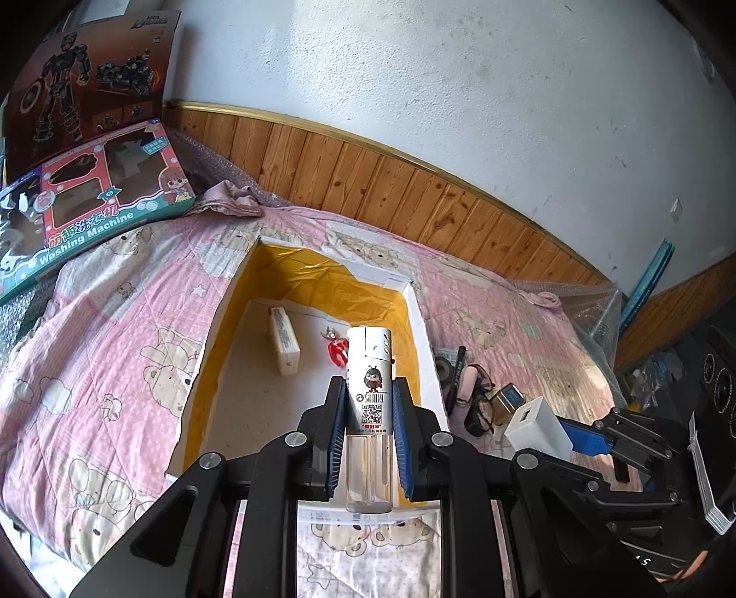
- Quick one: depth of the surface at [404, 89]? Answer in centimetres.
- 49.4 centimetres.
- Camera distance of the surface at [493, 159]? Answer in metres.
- 0.601 metres.
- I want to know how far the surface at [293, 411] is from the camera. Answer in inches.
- 12.7 inches.
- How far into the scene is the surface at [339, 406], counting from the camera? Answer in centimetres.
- 10.0 centimetres.
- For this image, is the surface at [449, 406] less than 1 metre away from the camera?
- Yes.
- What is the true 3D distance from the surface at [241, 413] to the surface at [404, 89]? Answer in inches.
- 27.5 inches.
